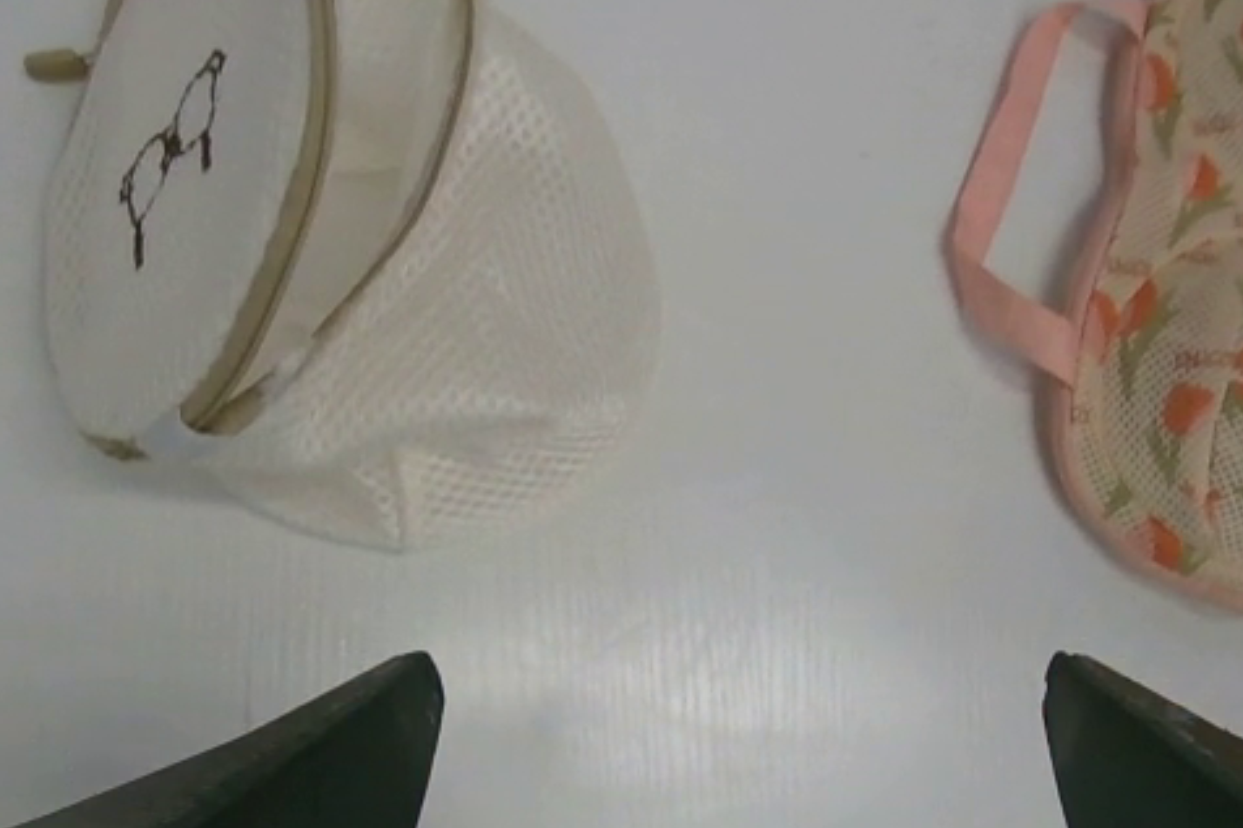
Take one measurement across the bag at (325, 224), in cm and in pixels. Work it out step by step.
Physical span ~ 16.9 cm
Endpoints: (49, 246), (632, 201)
Span in the image = sqrt((632 - 49)**2 + (246 - 201)**2) = 585 px
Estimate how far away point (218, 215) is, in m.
0.23
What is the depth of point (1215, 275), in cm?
41.0
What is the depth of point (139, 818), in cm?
8.6
